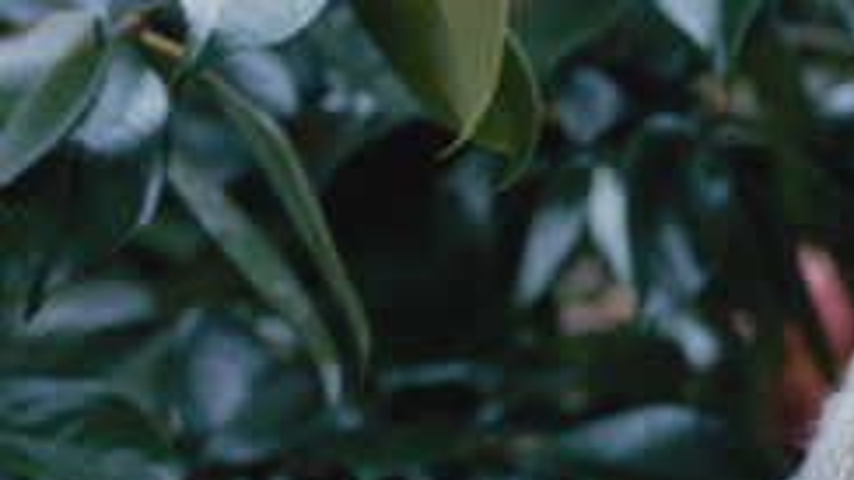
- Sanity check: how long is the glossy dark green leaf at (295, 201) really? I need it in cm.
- 9 centimetres
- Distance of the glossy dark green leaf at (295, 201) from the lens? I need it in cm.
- 92 centimetres
